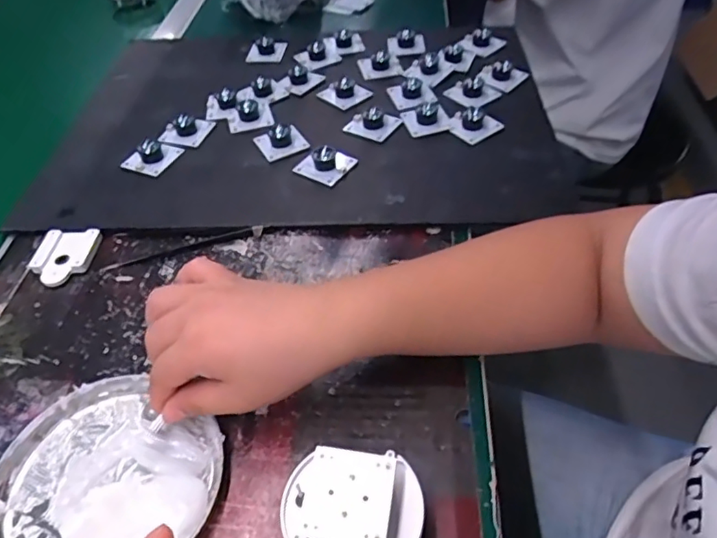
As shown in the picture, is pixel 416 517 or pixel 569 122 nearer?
pixel 416 517

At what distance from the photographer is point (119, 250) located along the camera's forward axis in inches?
17.71

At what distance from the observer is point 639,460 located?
0.480 metres

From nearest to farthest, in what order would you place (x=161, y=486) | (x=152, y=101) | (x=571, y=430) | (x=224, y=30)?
1. (x=161, y=486)
2. (x=571, y=430)
3. (x=152, y=101)
4. (x=224, y=30)

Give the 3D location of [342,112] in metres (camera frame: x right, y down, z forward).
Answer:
(-0.016, -0.162, 0.570)

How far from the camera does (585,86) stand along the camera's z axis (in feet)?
2.738

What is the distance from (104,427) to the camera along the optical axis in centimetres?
34.3

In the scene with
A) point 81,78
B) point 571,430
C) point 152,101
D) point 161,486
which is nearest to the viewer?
point 161,486

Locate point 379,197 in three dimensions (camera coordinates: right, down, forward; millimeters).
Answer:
(17, -60, 465)

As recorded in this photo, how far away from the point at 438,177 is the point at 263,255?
0.552 feet

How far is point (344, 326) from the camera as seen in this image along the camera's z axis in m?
0.298

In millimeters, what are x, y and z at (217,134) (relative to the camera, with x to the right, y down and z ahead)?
(-144, -137, 559)

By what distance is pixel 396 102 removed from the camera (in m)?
0.577

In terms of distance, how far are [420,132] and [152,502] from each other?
38.4cm

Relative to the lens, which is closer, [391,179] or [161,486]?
[161,486]

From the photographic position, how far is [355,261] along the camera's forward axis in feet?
1.412

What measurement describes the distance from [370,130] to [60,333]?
318 mm

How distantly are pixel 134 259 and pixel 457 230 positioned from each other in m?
0.261

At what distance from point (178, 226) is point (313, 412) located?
20.8 centimetres

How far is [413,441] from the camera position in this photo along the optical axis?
0.327 m

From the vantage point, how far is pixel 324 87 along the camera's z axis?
0.598 metres

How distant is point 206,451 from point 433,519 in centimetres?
13.8

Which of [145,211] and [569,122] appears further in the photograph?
[569,122]
